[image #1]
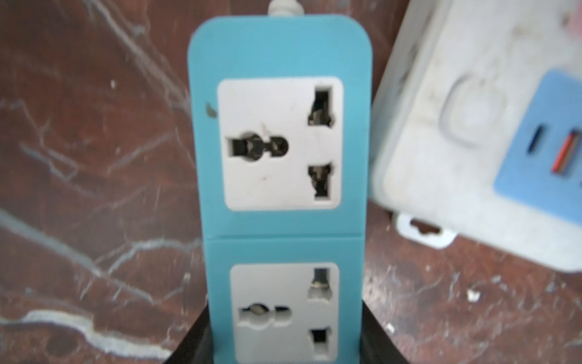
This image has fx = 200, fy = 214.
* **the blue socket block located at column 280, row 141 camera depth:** 0.058 meters
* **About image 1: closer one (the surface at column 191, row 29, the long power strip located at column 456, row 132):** The long power strip located at column 456, row 132
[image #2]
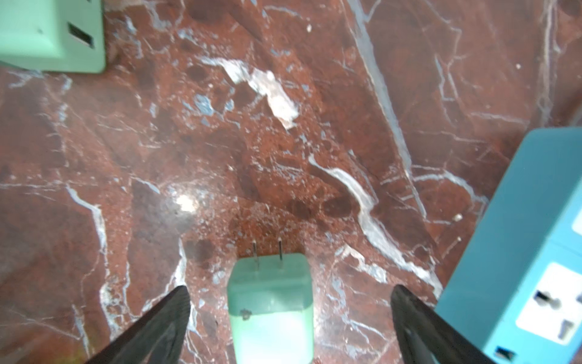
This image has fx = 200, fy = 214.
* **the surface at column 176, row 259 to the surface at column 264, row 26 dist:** 0.128 meters
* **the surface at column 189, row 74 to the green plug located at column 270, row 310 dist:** 0.118 meters
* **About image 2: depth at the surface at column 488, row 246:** 0.115 meters
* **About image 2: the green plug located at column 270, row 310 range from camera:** 0.100 meters
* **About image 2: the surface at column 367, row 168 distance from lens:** 0.116 meters
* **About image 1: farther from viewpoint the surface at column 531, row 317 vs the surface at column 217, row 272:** The surface at column 531, row 317
